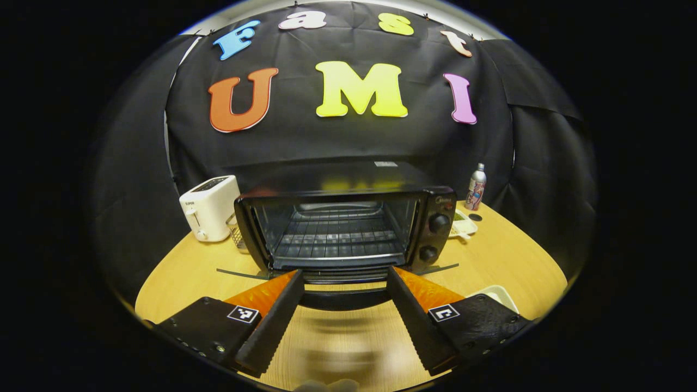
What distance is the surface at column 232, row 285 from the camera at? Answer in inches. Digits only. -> 10
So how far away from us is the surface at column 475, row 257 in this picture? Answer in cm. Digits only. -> 30
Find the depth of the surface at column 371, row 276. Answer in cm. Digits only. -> 28
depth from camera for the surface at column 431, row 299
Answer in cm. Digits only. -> 8
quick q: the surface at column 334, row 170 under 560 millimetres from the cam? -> Yes
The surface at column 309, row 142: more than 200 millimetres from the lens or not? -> Yes
